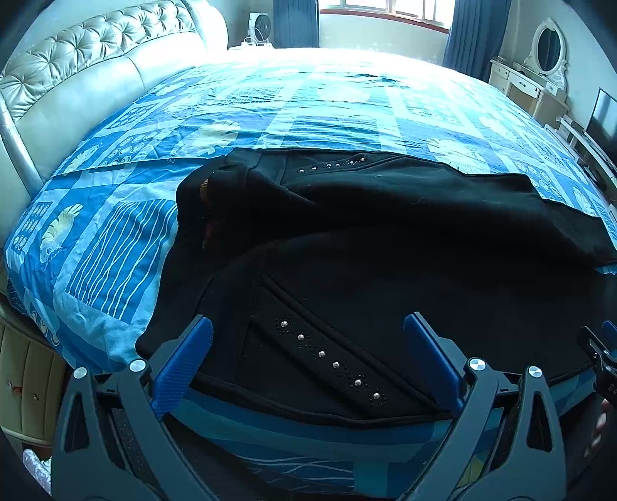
Q1. Determine whether the black pants located at (386, 247) is located at a distance greater than 120 millimetres from the camera. Reply YES or NO.
A1. YES

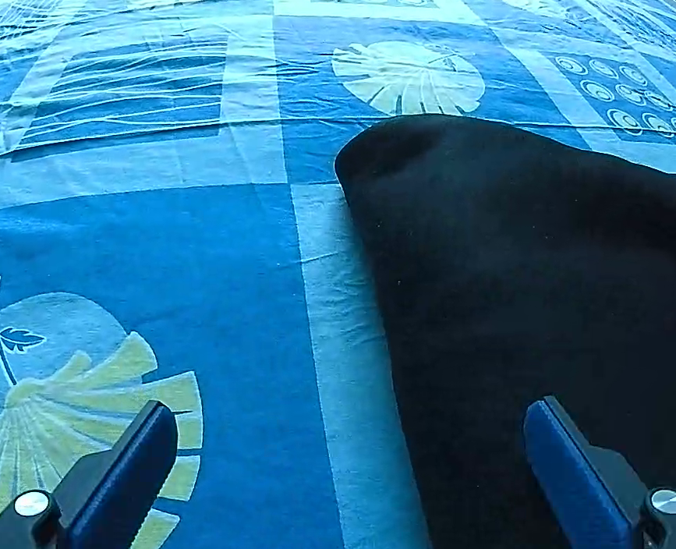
Q2. Determine whether the blue patterned bedspread located at (117, 238) is located at a distance greater than 500 millimetres from the camera. Reply YES or NO.
A2. NO

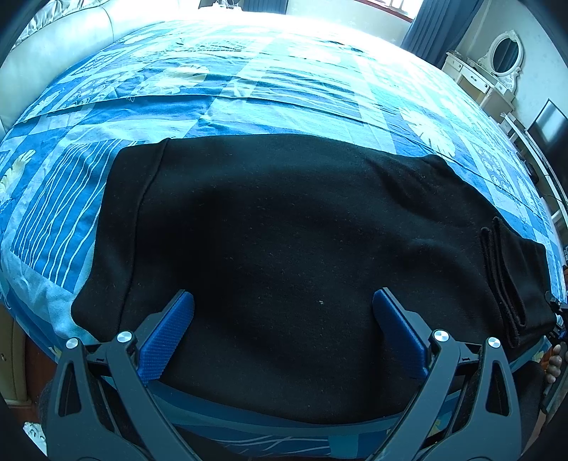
Q3. Determine whether pixel (135, 203) is located at a distance greater than 220 millimetres from the camera. Reply YES or NO.
A3. NO

